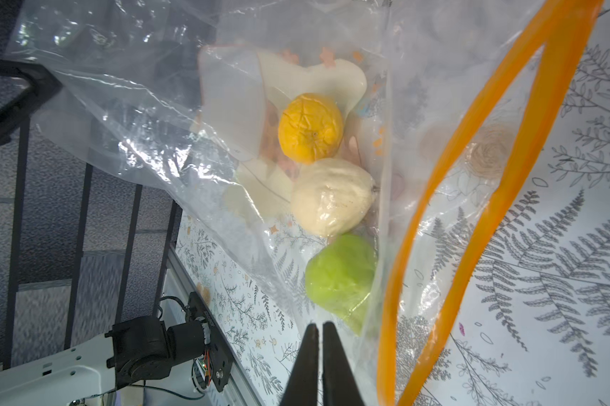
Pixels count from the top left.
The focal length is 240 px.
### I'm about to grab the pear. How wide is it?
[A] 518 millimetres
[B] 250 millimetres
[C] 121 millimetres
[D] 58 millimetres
D

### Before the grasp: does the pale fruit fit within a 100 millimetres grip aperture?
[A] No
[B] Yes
B

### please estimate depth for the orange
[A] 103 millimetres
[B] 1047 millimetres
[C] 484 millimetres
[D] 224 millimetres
D

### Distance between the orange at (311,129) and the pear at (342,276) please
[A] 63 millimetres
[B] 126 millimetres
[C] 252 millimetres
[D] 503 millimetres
B

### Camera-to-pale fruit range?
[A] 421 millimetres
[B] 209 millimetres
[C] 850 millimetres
B

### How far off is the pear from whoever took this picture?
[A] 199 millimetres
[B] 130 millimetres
A

